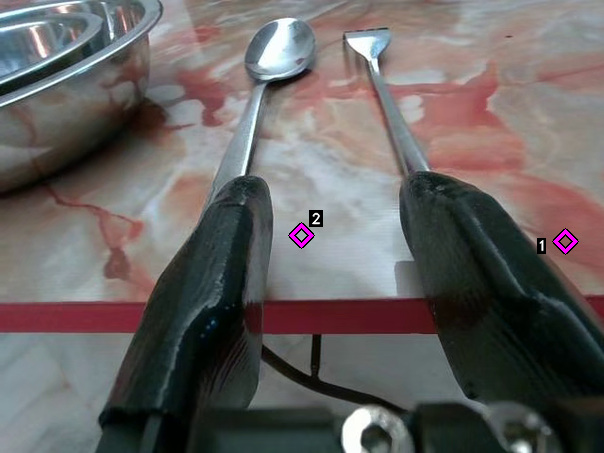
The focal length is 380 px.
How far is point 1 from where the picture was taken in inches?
Approximately 4.3 inches.
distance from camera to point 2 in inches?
Approximately 4.9 inches.
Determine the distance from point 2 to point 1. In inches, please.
Approximately 3.1 inches.
